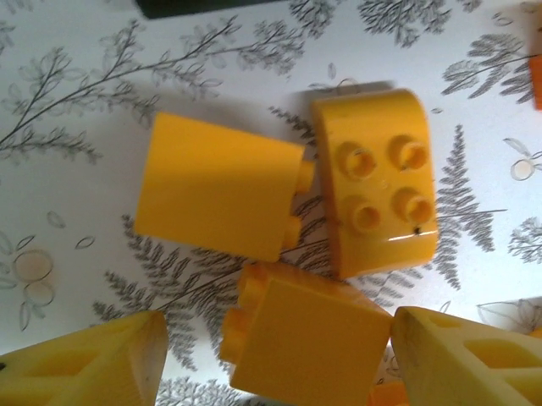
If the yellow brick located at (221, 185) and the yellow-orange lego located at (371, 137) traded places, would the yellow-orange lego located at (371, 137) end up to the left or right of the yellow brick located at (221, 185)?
Left
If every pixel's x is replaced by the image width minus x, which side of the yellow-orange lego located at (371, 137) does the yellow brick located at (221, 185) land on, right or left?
Right
